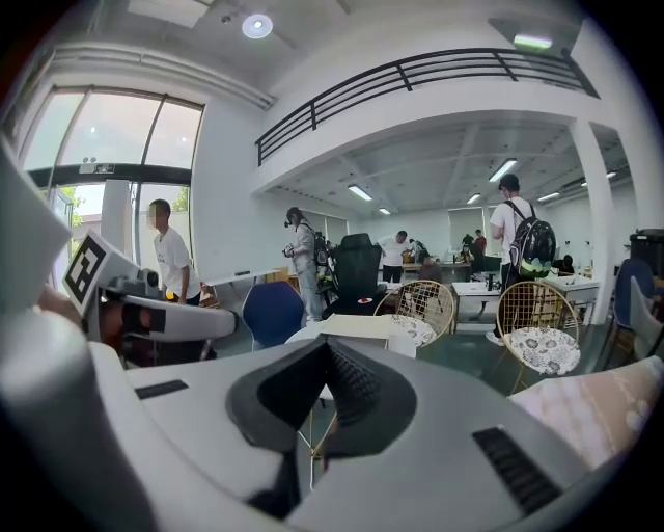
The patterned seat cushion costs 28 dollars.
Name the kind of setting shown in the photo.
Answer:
An open indoor office or workshop
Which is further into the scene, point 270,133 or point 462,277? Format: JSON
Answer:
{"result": "point 462,277"}
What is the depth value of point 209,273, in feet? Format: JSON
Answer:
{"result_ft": 7.4}
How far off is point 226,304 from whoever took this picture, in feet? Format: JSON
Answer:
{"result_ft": 7.7}
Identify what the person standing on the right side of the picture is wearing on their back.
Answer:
A black backpack
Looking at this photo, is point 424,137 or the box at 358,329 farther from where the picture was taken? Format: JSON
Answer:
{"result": "point 424,137"}
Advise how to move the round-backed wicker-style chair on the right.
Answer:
Grip its frame firmly and lift it gently, keeping the cushion from sliding off.
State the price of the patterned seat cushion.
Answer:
The patterned seat cushion costs 28 dollars.
